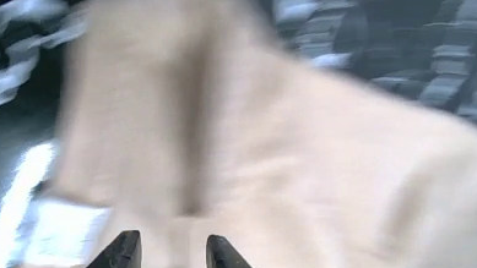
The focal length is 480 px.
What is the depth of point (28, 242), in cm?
21.6
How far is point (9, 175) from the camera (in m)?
0.20
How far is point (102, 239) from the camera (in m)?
0.23
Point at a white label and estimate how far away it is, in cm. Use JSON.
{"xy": [68, 230], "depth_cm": 22.2}
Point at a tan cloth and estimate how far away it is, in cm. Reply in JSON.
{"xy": [389, 213], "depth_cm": 31.6}
